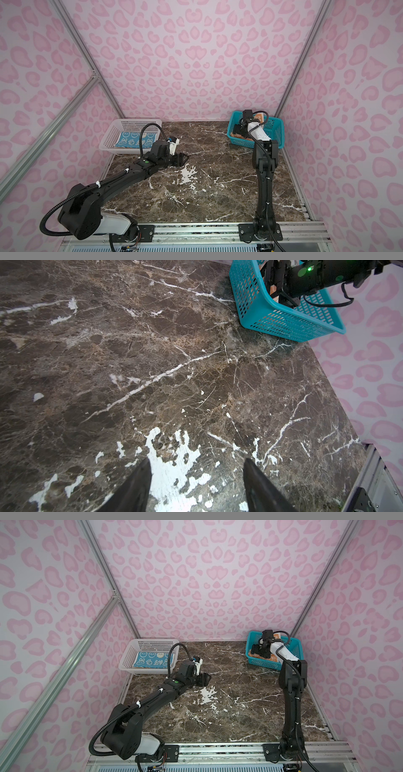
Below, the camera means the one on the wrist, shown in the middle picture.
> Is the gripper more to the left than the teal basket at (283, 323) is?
Yes
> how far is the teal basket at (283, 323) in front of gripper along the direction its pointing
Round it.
Around 32 cm forward.
